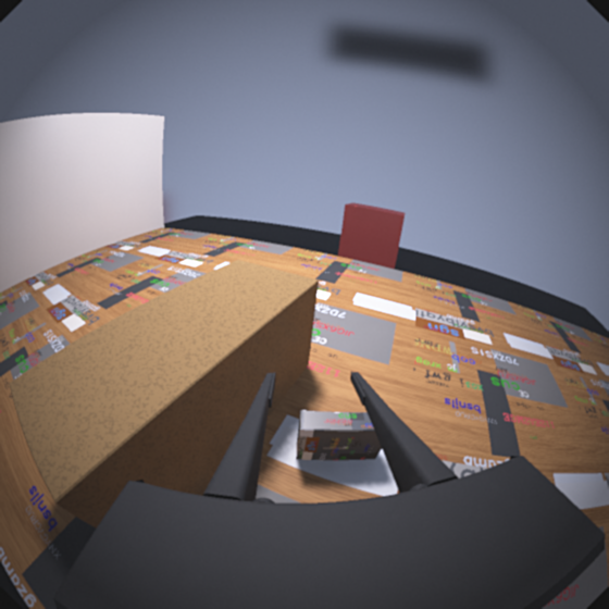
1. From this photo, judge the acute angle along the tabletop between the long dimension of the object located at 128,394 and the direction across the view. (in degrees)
about 64 degrees
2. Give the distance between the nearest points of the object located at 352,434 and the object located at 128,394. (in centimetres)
about 3.6 cm
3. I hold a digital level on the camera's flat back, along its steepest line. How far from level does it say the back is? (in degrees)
about 62 degrees
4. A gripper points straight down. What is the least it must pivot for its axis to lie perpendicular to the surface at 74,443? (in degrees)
about 0 degrees
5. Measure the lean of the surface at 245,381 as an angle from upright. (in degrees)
about 0 degrees
